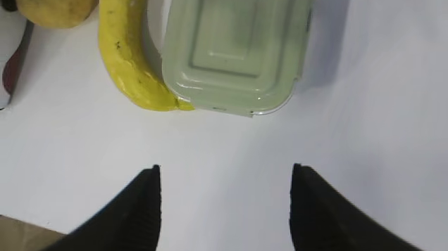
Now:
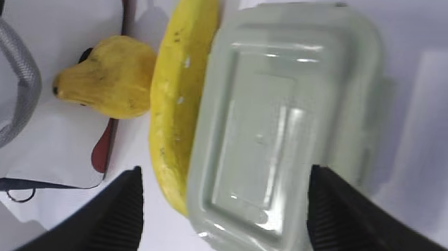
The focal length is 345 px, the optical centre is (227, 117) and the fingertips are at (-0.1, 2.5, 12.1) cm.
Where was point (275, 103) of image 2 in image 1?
out of view
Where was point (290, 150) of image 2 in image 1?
[262, 11]
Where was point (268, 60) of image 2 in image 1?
out of view
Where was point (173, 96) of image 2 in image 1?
out of view
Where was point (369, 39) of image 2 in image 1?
out of view
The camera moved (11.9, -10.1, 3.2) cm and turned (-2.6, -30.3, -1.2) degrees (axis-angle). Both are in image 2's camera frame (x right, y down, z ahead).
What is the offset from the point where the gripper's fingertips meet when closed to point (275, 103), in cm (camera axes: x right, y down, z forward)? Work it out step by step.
Same point in image 1: out of view, so can't triangulate
Estimated depth ≈ 17.5 cm
Right of the camera = (x - centre x) × depth / focal length = (275 - 227) × 17.5 / 345 = 2.4 cm
Down from the camera = (y - centre y) × depth / focal length = (103 - 117) × 17.5 / 345 = -0.7 cm
Offset = (right, down, depth) - fingertips = (2.4, -0.7, 17.5) - (-0.1, 2.5, 12.1) = (2.5, -3.2, 5.4) cm
Would closing now pinch that exact spot? no
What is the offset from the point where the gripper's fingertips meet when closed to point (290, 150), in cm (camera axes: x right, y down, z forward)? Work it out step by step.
Same point in image 1: (262, 11)
Lens distortion: small
Corrected for the turn = (262, 11) rotated by (2.6, 30.3, 1.2) degrees = (485, -31)
Parallax in x = 485 - 290 = 195 px
Pixels from centre = 485 - 227 = 258 px
Depth = (focal length × move right - pixels from centre × move ahead) / parallax = (345 × 11.9 - 258 × 3.2) / 195 = (4105.5 - 825.6) / 195 = 3279.9 / 195 = 16.8 cm
Right of the camera = (x - centre x) × depth / focal length = (290 - 227) × 16.8 / 345 = 3.1 cm
Down from the camera = (y - centre y) × depth / focal length = (150 - 117) × 16.8 / 345 = 1.6 cm
Offset = (right, down, depth) - fingertips = (3.1, 1.6, 16.8) - (-0.1, 2.5, 12.1) = (3.2, -0.9, 4.7) cm
Would closing now pinch that exact spot? no
